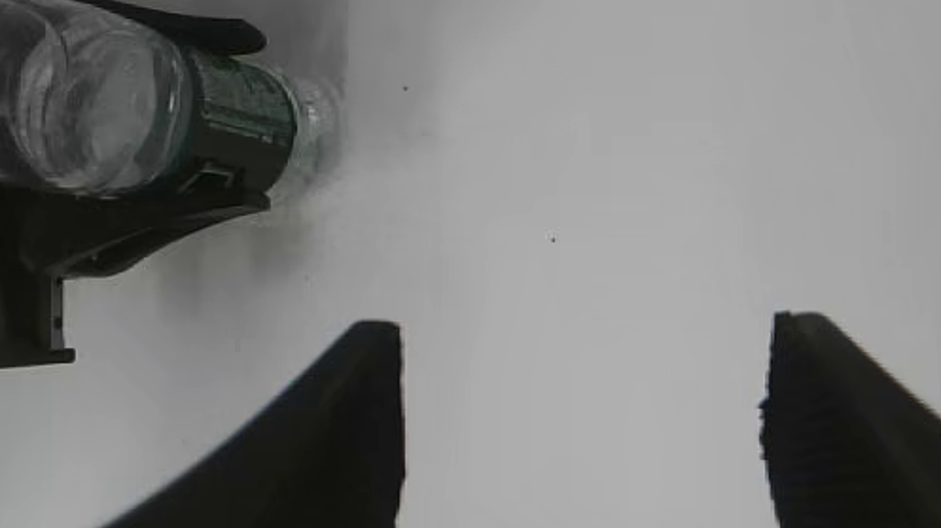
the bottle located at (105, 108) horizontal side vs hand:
left
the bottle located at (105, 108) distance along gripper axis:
0.152 meters
